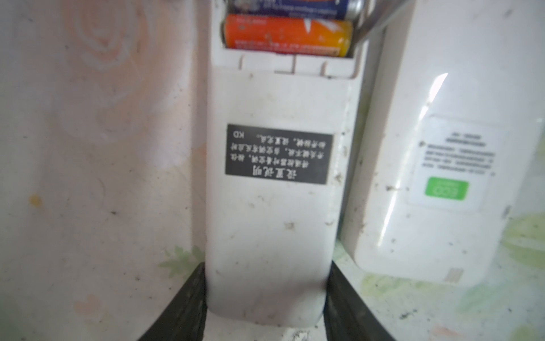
Which of the orange battery seen at (287, 36) and the narrow white remote control seen at (277, 206) is closer to the fingertips of the robot arm?
the narrow white remote control
